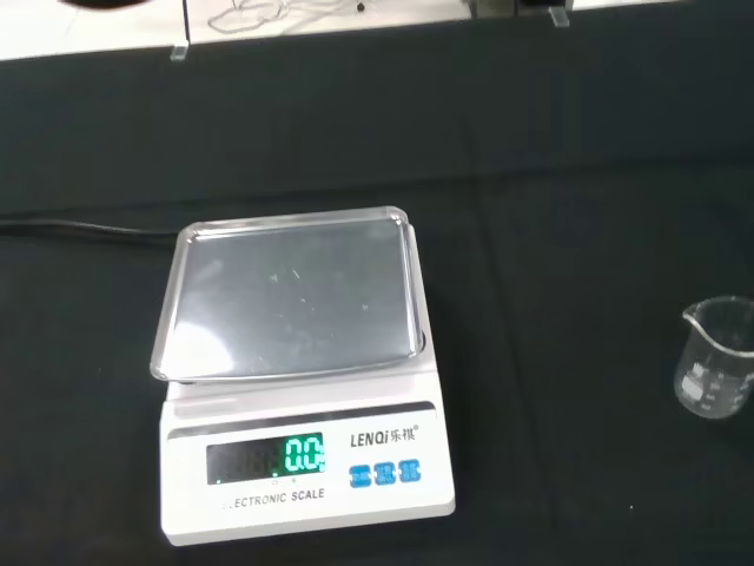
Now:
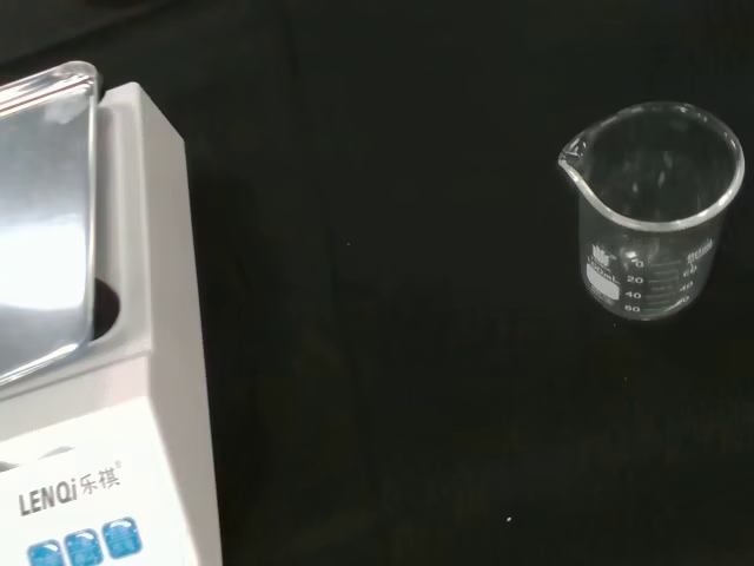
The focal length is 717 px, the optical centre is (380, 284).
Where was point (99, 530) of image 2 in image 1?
[397, 463]
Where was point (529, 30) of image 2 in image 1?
[638, 247]
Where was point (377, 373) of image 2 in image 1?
[546, 419]
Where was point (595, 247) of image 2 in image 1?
[696, 363]
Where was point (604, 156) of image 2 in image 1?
[706, 320]
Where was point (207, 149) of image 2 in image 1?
[429, 273]
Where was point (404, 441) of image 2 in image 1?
[565, 459]
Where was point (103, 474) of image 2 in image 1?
[405, 431]
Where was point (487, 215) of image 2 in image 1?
[613, 344]
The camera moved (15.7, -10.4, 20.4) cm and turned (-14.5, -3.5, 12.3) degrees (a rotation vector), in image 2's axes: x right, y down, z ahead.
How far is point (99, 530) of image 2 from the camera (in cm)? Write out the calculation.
Match in image 1: (397, 463)
Lens distortion: small
Without the rotation = (397, 463) rotated by (14.5, 3.5, -12.3) degrees = (457, 268)
Shift in x = 457 - 99 = 358 px
Pixels from centre = 457 - 380 = 77 px
Depth = (focal length × move right - pixels from centre × move ahead) / shift = (717 × 15.7 - 77 × 20.4) / 358 = (11256.9 - 1570.8) / 358 = 9686.1 / 358 = 27.1 cm
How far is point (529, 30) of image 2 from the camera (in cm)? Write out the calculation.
Match in image 1: (638, 247)
Lens distortion: small
Without the rotation = (638, 247) rotated by (14.5, 3.5, -12.3) degrees = (670, -9)
Shift in x = 670 - 529 = 141 px
Pixels from centre = 670 - 380 = 290 px
Depth = (focal length × move right - pixels from centre × move ahead) / shift = (717 × 15.7 - 290 × 20.4) / 141 = (11256.9 - 5916) / 141 = 5340.9 / 141 = 37.9 cm
